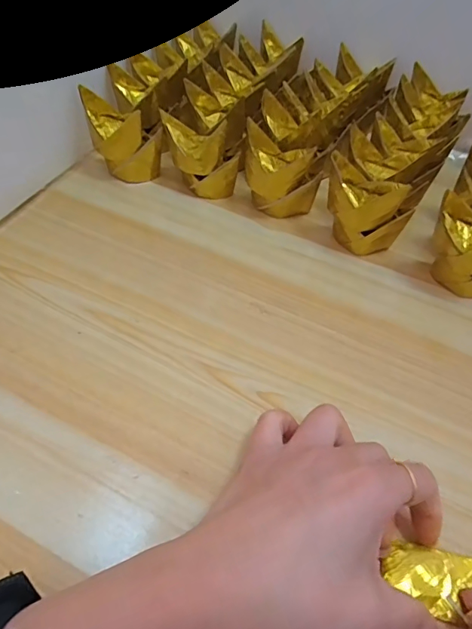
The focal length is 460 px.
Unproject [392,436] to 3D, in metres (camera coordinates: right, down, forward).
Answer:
(0.090, 0.070, 0.263)

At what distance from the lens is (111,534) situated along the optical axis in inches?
8.75

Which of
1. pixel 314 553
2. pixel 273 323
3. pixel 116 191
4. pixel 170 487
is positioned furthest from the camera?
pixel 116 191

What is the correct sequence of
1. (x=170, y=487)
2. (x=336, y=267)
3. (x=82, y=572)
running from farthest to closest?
(x=336, y=267) > (x=170, y=487) > (x=82, y=572)

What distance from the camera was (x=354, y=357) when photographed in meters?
0.297

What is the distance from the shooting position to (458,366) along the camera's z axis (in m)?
0.297

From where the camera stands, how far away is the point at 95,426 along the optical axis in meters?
0.256

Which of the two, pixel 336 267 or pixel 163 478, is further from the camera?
pixel 336 267

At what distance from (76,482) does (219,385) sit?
0.307 ft

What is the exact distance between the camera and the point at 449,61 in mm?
735

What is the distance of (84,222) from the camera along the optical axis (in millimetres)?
359

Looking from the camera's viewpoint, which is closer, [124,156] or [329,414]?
[329,414]

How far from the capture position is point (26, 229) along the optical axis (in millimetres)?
352

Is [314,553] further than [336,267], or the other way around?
[336,267]

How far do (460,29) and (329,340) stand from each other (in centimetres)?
66.4

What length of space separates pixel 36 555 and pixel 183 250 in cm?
21.5

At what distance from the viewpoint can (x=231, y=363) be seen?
0.287 metres

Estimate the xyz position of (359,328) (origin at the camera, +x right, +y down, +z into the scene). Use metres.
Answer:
(0.084, 0.009, 0.312)

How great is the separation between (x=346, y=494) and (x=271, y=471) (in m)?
0.037

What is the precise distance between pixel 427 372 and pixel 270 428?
0.397ft

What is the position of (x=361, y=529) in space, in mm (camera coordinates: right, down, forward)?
(48, 82, 175)

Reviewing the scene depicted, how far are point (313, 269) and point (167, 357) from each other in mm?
131

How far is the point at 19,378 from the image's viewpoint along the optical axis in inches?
10.76
